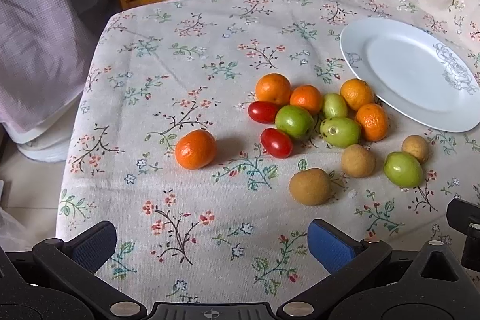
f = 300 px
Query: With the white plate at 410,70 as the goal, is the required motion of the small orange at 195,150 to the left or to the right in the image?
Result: right
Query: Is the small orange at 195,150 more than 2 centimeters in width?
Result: yes
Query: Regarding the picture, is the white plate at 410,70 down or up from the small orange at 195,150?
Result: up
